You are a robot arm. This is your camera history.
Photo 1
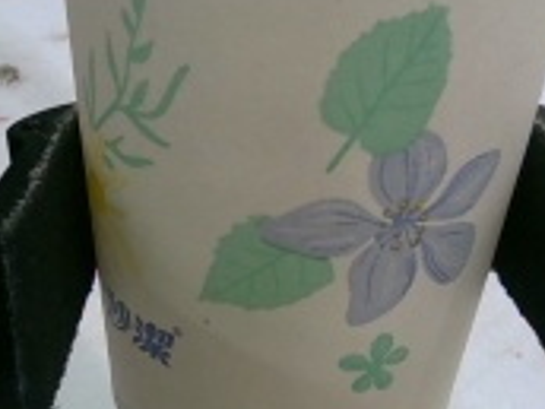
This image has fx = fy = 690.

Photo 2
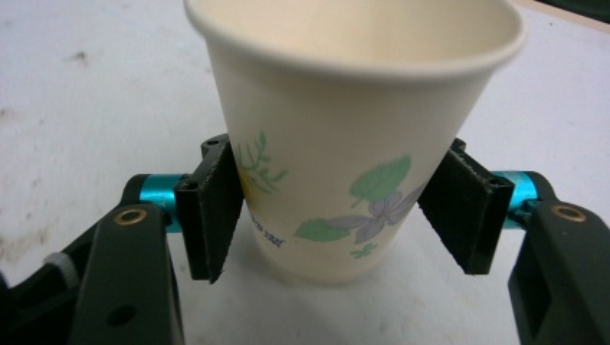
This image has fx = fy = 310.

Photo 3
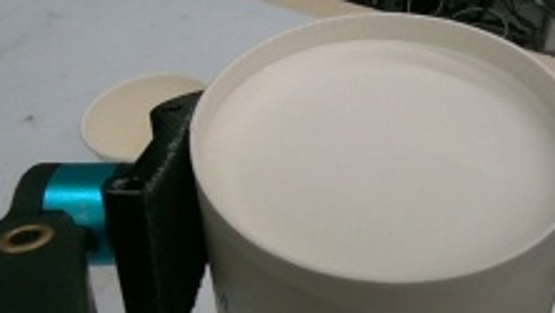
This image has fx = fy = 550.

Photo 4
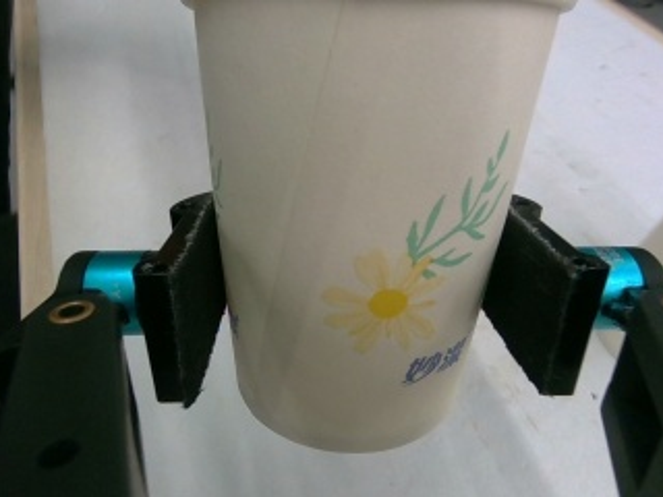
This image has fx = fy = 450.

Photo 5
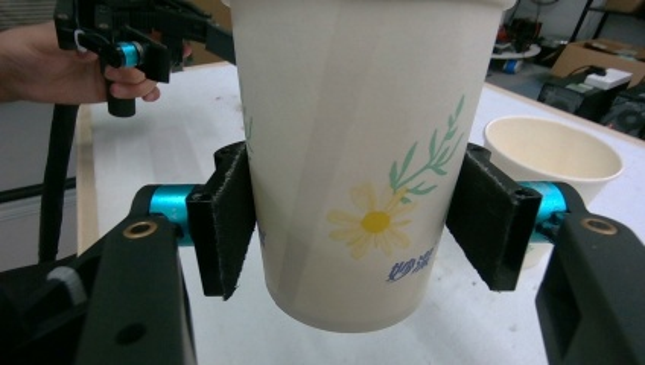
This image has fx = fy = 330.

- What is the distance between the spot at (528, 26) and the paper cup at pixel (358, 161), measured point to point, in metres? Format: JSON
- {"estimate_m": 3.560}
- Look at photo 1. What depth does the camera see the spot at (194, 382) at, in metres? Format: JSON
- {"estimate_m": 0.090}
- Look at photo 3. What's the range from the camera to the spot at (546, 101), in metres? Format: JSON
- {"estimate_m": 0.083}
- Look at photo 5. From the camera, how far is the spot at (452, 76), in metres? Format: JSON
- {"estimate_m": 0.061}
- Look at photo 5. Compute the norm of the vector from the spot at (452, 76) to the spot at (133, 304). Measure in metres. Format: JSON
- {"estimate_m": 0.066}
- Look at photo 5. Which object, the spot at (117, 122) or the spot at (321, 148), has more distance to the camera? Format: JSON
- {"estimate": "spot at (117, 122)"}
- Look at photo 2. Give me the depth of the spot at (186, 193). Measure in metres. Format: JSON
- {"estimate_m": 0.068}
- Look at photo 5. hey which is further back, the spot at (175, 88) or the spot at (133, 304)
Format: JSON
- {"estimate": "spot at (175, 88)"}
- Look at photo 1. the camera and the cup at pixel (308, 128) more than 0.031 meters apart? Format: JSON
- {"estimate": true}
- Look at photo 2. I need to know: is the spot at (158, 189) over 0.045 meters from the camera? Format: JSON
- {"estimate": true}
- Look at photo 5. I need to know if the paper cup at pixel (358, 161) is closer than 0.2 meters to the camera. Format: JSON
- {"estimate": true}
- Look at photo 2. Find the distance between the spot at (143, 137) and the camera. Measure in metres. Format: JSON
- {"estimate_m": 0.147}
